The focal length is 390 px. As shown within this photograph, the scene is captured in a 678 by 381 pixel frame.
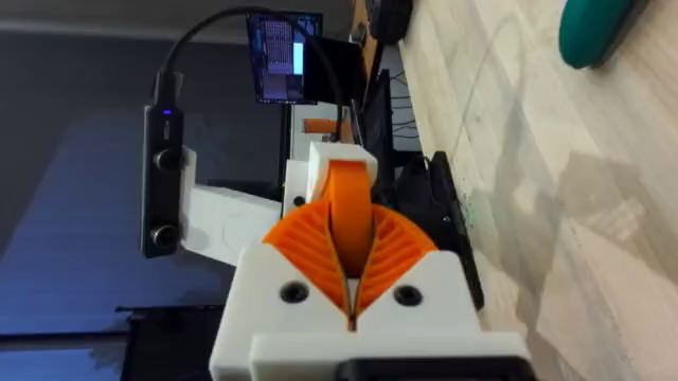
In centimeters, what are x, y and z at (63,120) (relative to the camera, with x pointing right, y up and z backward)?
(-147.6, 34.3, -203.4)

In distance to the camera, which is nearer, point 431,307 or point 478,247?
point 431,307

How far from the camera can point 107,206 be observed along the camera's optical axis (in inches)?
72.13

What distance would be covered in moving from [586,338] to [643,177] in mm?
112

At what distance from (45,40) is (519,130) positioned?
2857 millimetres

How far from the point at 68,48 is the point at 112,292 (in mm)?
1560

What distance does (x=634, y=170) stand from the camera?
0.215 meters

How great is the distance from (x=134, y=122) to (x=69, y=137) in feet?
1.021

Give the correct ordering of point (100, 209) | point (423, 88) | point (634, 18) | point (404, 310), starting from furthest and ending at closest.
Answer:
point (100, 209) → point (423, 88) → point (634, 18) → point (404, 310)

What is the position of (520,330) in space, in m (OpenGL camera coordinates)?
(0.149, -0.123, -0.325)

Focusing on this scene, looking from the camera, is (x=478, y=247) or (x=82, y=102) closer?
(x=478, y=247)

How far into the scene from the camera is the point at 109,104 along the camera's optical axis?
6.968 ft

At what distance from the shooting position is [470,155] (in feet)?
1.382

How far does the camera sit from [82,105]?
2095 mm

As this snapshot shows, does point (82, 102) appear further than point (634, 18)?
Yes

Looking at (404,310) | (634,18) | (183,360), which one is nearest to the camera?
(404,310)

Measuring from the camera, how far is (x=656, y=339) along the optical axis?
202 millimetres

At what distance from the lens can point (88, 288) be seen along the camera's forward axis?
1.641m

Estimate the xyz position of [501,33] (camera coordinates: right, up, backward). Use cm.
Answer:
(14.7, 14.1, -35.9)

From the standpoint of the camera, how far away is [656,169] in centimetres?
20.2

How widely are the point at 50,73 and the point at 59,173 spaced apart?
693 mm

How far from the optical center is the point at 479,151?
0.401 meters

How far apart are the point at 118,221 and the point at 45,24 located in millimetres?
1444
